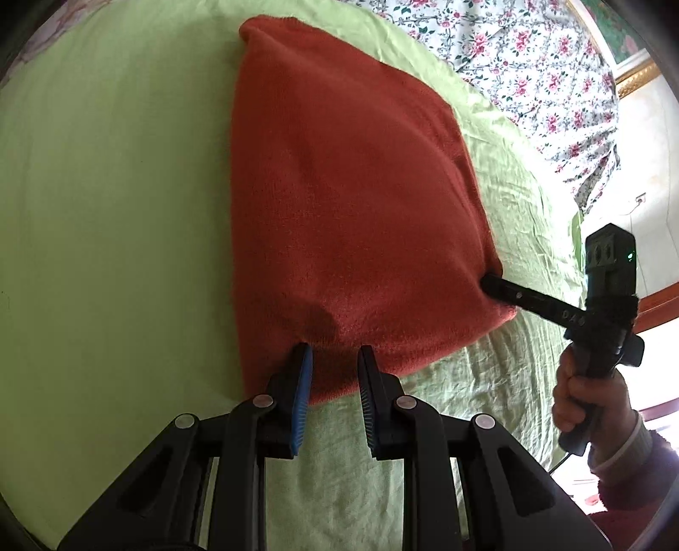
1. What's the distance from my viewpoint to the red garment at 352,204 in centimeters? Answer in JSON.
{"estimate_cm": 13.8}
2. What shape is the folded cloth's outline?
Roughly four-sided, with rounded corners
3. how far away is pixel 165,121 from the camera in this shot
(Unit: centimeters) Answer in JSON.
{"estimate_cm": 12.3}
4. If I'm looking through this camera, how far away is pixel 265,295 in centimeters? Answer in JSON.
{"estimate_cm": 10.9}
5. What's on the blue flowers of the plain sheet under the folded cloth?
The sheet under the folded cloth is plain green and has no blue flowers.
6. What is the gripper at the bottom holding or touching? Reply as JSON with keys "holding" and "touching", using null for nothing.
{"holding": null, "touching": null}
